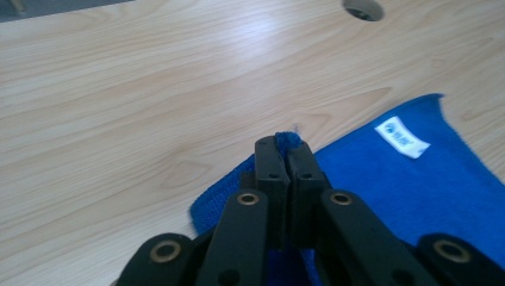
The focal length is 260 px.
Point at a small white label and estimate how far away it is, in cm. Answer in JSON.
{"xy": [409, 145], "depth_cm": 18.9}
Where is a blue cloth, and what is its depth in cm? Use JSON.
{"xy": [431, 193], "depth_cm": 17.3}
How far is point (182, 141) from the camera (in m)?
0.17
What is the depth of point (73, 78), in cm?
18.7
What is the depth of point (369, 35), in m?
0.26
